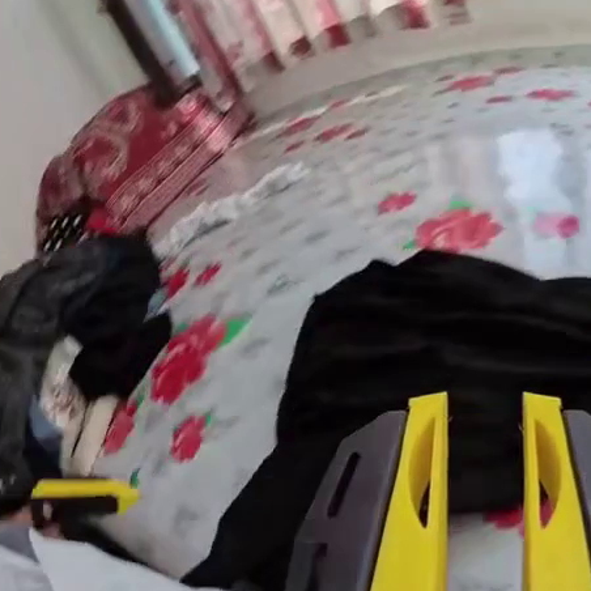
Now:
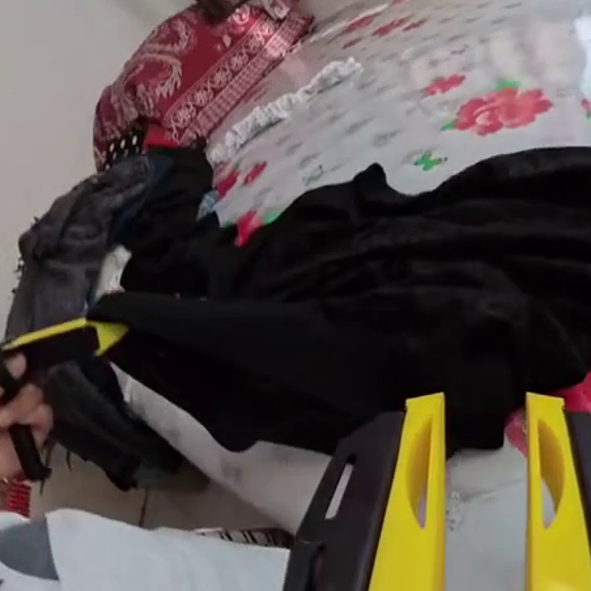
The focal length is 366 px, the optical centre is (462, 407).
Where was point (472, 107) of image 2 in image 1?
[430, 227]
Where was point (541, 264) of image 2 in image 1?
[525, 383]
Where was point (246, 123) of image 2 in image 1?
[191, 220]
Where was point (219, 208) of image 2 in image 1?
[170, 308]
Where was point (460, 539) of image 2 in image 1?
out of view
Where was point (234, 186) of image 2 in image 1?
[185, 286]
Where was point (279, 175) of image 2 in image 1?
[236, 280]
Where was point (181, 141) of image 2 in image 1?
[121, 230]
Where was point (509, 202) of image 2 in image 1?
[483, 325]
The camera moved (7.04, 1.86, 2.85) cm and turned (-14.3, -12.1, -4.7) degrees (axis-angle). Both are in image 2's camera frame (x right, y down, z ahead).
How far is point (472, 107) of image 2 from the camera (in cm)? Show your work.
Same point in image 1: (430, 227)
Lens distortion: too large to triangulate
Estimated depth: about 43.3 cm
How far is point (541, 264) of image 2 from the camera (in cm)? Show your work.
Same point in image 1: (525, 383)
Lens distortion: too large to triangulate
Estimated depth: about 28.3 cm
